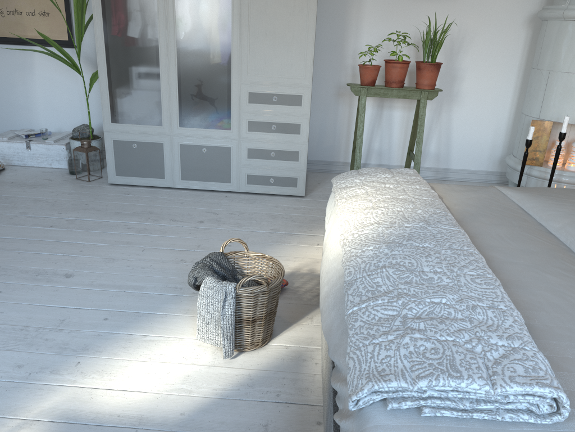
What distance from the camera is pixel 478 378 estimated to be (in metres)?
0.89

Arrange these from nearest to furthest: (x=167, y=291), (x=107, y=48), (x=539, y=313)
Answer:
(x=539, y=313) → (x=167, y=291) → (x=107, y=48)

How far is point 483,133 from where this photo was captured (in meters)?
4.07

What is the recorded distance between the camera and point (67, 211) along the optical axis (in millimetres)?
3115

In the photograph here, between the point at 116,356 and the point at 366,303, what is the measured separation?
110 centimetres

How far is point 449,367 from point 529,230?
3.18 feet

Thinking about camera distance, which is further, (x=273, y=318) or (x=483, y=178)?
(x=483, y=178)

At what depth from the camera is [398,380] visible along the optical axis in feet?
2.96

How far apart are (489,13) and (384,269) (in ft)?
10.6

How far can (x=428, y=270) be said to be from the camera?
1261 millimetres

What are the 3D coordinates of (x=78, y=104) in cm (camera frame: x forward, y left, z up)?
(417, 175, 101)

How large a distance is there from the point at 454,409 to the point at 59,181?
136 inches

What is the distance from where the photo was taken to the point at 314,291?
92.3 inches

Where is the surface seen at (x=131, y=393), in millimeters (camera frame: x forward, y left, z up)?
(1659, 519, -560)

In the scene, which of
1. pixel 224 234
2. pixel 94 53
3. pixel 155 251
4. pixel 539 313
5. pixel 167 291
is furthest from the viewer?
pixel 94 53

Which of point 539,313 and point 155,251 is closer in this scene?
point 539,313

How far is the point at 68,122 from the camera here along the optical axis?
4.24 m

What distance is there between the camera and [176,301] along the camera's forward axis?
2.20 meters

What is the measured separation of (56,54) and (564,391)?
369 centimetres

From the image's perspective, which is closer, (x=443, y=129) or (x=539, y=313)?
(x=539, y=313)

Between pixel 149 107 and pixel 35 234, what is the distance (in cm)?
333

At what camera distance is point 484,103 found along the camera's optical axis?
13.0ft

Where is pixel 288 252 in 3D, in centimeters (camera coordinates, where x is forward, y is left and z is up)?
(272, 0, -15)
